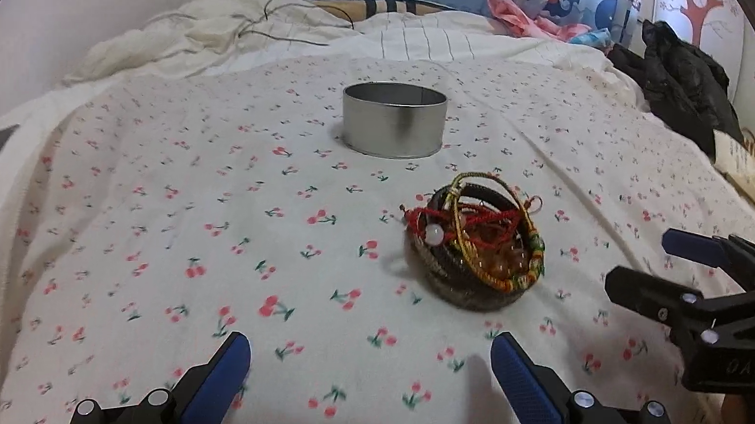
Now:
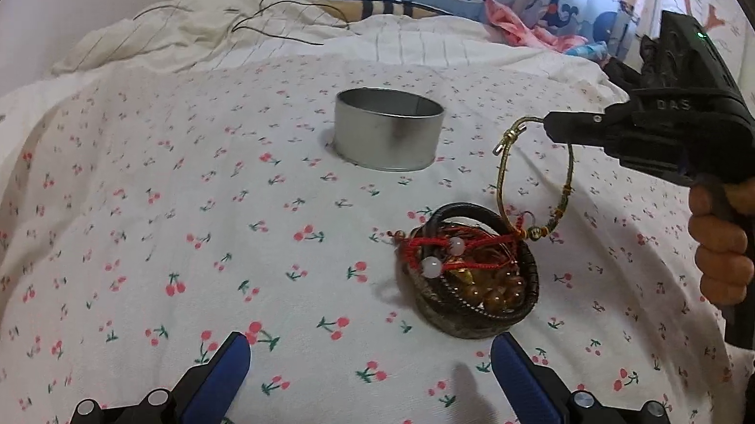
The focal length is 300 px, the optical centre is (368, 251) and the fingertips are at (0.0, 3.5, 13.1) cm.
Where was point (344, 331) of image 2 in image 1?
[356, 302]
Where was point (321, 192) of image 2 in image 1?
[333, 179]
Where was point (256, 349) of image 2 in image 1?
[271, 320]
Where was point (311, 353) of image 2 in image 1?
[324, 323]
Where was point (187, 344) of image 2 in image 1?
[206, 319]
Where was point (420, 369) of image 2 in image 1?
[429, 336]
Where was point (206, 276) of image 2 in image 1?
[224, 259]
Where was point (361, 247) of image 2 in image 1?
[371, 228]
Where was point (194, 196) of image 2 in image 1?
[211, 190]
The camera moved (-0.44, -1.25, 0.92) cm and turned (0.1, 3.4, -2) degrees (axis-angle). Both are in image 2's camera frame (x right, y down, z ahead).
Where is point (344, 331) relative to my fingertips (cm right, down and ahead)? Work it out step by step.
Match in image 1: (356, 302)
Lens distortion: small
With the camera's turn undone = (356, 302) rotated by (-0.1, -3.4, 2) degrees = (336, 302)
Parallax in y = 302 - 331 = -29 px
Pixels from centre = 302 - 251 = 51 px
Depth = (focal length × move down - pixels from centre × move ahead) / parallax = (300 × (-1.25) - 51 × 0.92) / (-29) = (-375 - 46.92) / (-29) = -421.92 / (-29) = 14.5 cm
Right of the camera = (x - centre x) × depth / focal length = (344 - 368) × 14.5 / 300 = -1.2 cm
Down from the camera = (y - centre y) × depth / focal length = (331 - 251) × 14.5 / 300 = 3.9 cm
Offset = (right, down, depth) - fingertips = (-1.2, 3.9, 14.5) - (0.0, 3.5, 13.1) = (-1.2, 0.4, 1.4) cm
Would the fingertips close on that exact spot? maybe
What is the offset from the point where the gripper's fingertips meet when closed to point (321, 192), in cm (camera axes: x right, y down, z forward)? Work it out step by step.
Match in image 1: (333, 179)
Lens distortion: small
With the camera's turn undone = (333, 179) rotated by (-0.1, -3.4, 2) degrees = (317, 177)
Parallax in y = 177 - 192 = -15 px
Pixels from centre = 177 - 251 = -74 px
Depth = (focal length × move down - pixels from centre × move ahead) / parallax = (300 × (-1.25) - (-74) × 0.92) / (-15) = (-375 - (-68.08)) / (-15) = -306.92 / (-15) = 20.5 cm
Right of the camera ≈ -3.3 cm
Down from the camera ≈ -4.2 cm
Offset = (right, down, depth) - fingertips = (-3.3, -4.2, 20.5) - (0.0, 3.5, 13.1) = (-3.3, -7.7, 7.4) cm
Would the fingertips close on that exact spot? no
